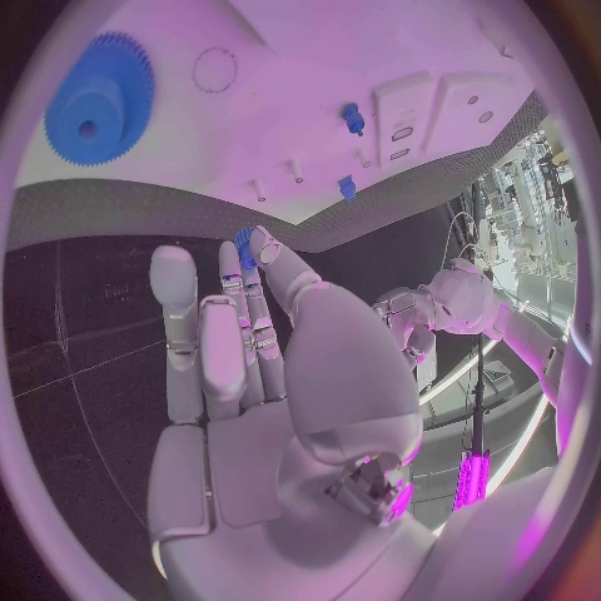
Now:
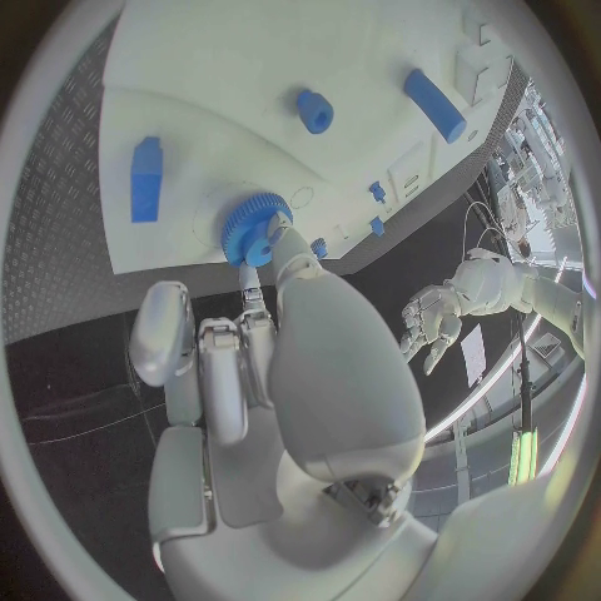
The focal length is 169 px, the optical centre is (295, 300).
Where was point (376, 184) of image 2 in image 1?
[353, 106]
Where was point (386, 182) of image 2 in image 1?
[368, 115]
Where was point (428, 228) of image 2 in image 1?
[402, 226]
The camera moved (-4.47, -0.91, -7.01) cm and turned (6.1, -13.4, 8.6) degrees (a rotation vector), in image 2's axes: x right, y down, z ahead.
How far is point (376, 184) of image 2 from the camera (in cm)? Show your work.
In image 1: (353, 106)
Lens distortion: too large to triangulate
Depth by eye ≈ 16.6 cm
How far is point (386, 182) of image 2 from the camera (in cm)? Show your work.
In image 1: (368, 115)
Lens distortion: too large to triangulate
Depth by eye ≈ 17.5 cm
